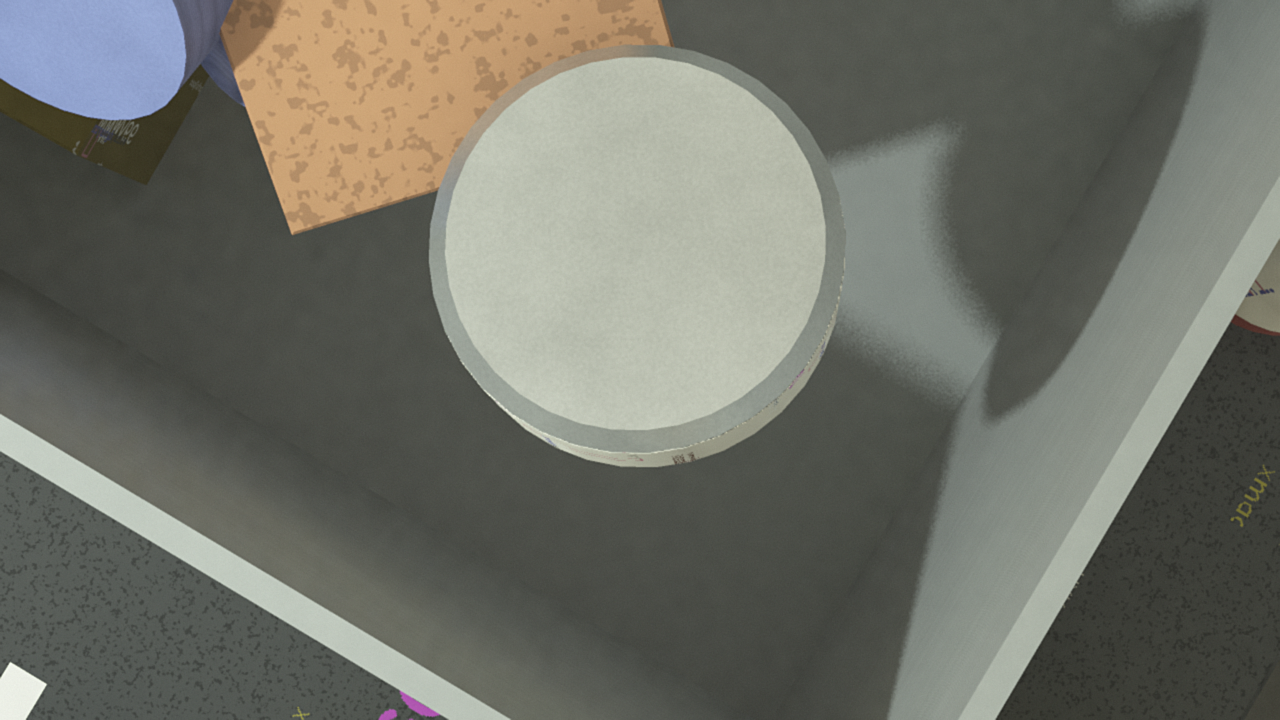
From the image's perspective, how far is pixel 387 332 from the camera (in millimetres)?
594

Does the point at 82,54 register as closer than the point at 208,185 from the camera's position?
Yes

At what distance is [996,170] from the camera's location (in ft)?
1.951

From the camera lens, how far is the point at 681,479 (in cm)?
59.3

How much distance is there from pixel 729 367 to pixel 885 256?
20.0cm

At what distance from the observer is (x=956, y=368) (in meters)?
0.594

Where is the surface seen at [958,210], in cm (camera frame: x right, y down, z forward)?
(9.3, -4.4, 59.4)

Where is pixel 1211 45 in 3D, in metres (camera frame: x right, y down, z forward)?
(0.149, -0.082, 0.530)

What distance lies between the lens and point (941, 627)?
437 mm

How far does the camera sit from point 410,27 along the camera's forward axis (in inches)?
17.39

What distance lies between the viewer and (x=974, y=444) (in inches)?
20.80

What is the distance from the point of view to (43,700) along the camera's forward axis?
0.595 meters

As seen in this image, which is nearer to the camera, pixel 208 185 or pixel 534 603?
pixel 534 603

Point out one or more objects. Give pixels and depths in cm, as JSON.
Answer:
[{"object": "can", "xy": [639, 254], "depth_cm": 40.9}]

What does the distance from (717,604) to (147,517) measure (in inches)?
9.76

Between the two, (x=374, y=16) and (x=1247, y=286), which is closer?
(x=1247, y=286)

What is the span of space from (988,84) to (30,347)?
0.927 ft

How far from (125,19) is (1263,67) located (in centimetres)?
24.6
